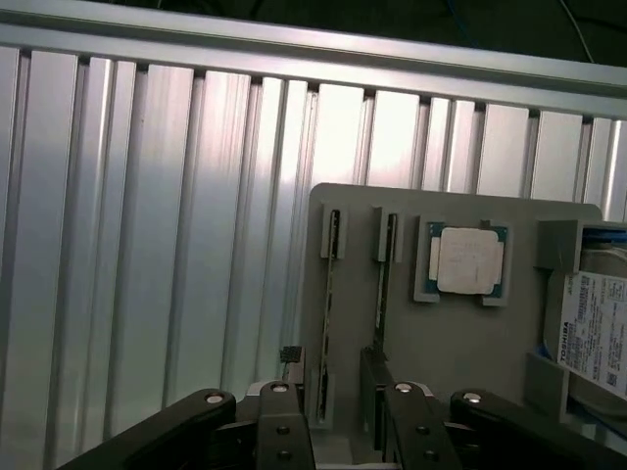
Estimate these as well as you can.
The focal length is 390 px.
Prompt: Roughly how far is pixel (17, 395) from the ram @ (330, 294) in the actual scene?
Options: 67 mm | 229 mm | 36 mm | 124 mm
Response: 229 mm

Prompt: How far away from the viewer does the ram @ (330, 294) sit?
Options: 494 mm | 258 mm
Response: 258 mm

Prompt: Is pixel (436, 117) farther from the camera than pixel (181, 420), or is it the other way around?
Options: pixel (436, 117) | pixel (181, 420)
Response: pixel (436, 117)

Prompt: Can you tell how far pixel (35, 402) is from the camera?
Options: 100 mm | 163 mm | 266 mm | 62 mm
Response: 266 mm

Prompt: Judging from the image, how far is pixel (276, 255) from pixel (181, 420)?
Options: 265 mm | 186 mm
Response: 186 mm

